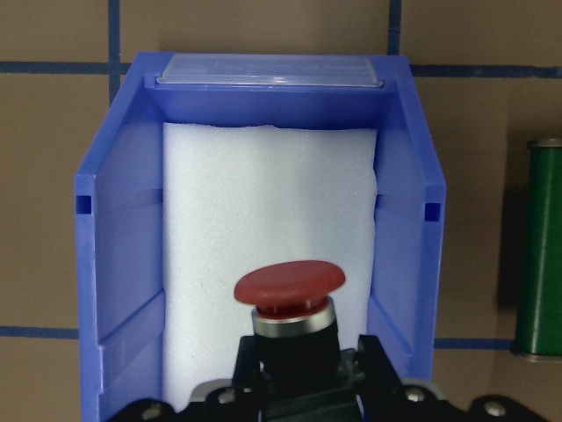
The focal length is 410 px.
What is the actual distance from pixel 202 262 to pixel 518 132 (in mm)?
291

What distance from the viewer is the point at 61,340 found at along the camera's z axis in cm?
37.2

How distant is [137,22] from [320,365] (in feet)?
1.087

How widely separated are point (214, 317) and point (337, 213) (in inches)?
5.23

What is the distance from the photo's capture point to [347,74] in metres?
0.289

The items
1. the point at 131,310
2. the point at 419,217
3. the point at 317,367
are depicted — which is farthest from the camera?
the point at 131,310

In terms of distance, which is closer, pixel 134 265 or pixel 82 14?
pixel 134 265

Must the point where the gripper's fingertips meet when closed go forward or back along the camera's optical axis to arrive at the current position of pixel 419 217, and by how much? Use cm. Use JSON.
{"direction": "forward", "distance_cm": 6.4}

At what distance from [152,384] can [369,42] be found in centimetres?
33.0

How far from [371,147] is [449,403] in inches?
9.37

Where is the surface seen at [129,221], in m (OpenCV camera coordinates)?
(-0.102, 0.006, 0.269)

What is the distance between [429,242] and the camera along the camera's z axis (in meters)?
0.221

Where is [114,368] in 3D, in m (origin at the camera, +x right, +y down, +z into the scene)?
(-0.103, 0.096, 0.249)

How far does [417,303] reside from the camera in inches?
8.90

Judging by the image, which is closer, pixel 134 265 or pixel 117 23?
pixel 134 265

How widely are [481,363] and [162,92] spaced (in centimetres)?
35.5

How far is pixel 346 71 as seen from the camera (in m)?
0.291

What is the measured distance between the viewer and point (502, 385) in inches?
14.62

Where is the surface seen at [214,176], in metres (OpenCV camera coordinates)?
(-0.055, -0.029, 0.325)

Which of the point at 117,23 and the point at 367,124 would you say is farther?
the point at 117,23

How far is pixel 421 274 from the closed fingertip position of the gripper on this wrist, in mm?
93

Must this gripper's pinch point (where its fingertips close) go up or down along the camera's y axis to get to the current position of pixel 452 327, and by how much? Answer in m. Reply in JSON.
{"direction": "down", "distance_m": 0.046}

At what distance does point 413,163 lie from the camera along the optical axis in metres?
0.236

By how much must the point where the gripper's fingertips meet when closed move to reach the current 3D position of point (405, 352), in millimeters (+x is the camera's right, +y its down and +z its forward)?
(58, 24, 76)

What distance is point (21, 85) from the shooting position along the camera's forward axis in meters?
0.351

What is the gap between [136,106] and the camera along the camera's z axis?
0.273 metres

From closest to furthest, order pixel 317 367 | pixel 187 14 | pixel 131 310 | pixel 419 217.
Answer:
1. pixel 317 367
2. pixel 419 217
3. pixel 131 310
4. pixel 187 14
